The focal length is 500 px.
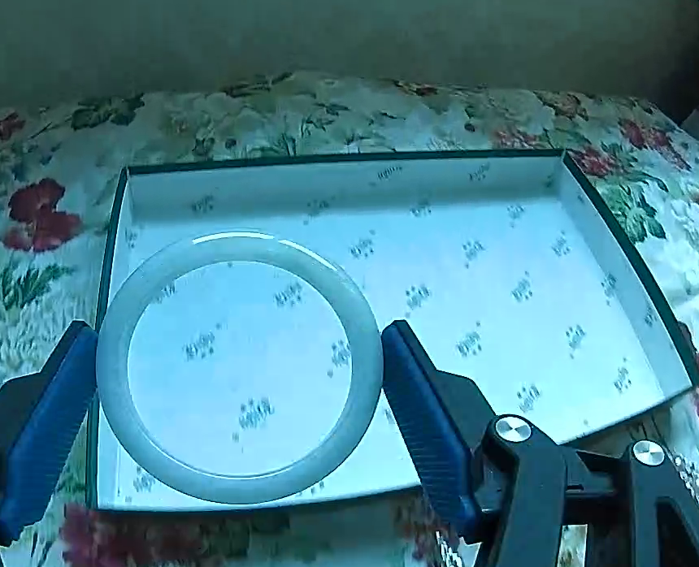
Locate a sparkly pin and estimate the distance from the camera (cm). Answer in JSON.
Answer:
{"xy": [452, 553], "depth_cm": 21.1}

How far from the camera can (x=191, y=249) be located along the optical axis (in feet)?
0.405

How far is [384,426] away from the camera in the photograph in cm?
24.8

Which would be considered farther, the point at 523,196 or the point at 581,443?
the point at 523,196

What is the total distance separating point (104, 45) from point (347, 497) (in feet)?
1.507

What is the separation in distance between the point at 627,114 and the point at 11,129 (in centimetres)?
70.1

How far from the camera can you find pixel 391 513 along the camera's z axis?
0.730 ft

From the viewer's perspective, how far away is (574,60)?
23.71 inches

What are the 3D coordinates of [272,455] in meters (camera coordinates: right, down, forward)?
(-0.033, 0.083, 0.230)

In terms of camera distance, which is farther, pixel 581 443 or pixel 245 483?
pixel 581 443

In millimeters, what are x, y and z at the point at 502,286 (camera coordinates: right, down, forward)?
(100, 4, 316)

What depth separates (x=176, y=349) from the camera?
0.254 m

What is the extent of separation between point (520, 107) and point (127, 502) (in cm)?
50.8

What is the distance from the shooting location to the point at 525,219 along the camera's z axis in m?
0.359

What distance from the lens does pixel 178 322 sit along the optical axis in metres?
0.265

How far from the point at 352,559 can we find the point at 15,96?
0.518 meters

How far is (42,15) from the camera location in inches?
14.42

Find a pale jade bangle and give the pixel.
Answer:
(118, 330)
